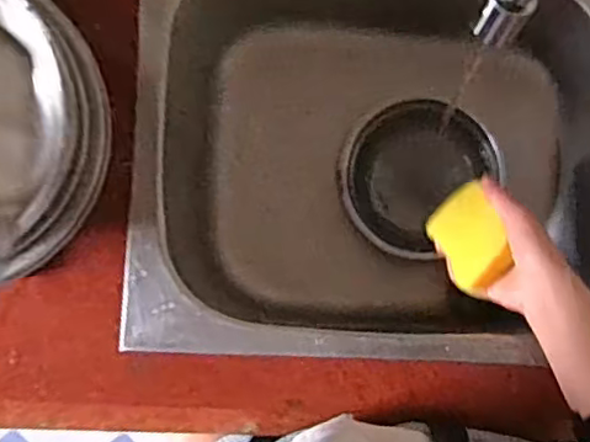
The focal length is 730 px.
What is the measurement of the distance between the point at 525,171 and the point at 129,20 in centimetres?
39.9

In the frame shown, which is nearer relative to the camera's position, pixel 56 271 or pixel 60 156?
pixel 60 156

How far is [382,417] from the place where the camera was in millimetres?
621

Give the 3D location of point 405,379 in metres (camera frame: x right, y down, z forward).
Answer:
(0.094, 0.136, 0.614)

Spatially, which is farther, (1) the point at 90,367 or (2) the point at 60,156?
(1) the point at 90,367

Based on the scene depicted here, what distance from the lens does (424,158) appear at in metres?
0.763

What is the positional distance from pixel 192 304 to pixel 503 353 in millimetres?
262

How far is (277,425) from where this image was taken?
24.82 inches

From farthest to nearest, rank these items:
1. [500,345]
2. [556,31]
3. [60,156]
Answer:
[556,31]
[500,345]
[60,156]

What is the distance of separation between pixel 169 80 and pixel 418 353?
0.998 feet

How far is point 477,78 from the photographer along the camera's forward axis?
789 millimetres

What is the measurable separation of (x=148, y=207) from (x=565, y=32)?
16.98 inches

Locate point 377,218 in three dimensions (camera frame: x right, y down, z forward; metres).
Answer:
(0.089, -0.003, 0.781)

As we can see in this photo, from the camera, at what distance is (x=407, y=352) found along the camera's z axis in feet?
2.010

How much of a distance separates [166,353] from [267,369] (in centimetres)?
8.1

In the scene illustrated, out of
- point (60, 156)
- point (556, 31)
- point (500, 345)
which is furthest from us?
point (556, 31)

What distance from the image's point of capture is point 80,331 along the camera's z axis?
0.655 metres

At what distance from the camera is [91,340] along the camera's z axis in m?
0.653

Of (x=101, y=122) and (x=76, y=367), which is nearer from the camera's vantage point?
(x=101, y=122)

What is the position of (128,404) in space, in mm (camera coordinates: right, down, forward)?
(-131, 154, 643)

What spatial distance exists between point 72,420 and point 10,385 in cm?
5.4

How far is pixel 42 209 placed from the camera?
0.542m

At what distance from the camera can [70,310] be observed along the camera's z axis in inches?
25.84
